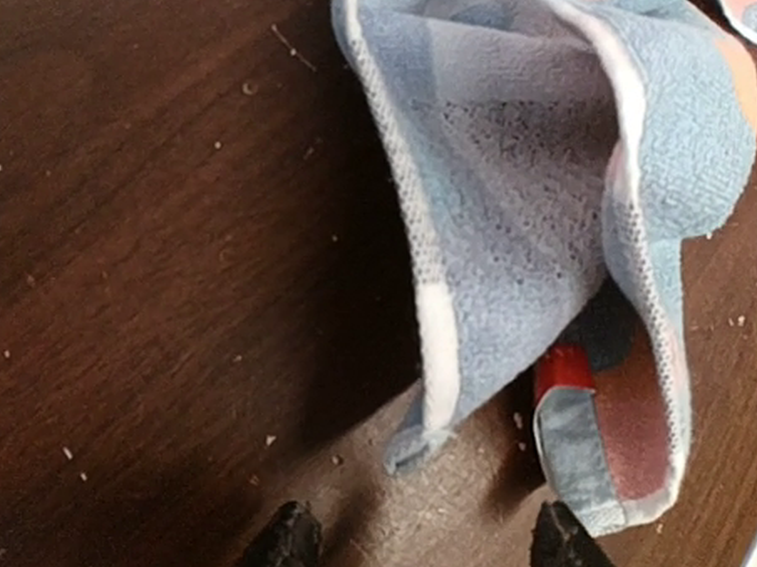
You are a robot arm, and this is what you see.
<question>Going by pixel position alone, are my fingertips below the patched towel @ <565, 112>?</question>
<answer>Yes.</answer>
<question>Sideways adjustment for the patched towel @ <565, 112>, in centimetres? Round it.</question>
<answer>3 centimetres right.</answer>
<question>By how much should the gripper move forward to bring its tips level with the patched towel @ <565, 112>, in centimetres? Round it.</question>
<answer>Around 6 centimetres forward.</answer>
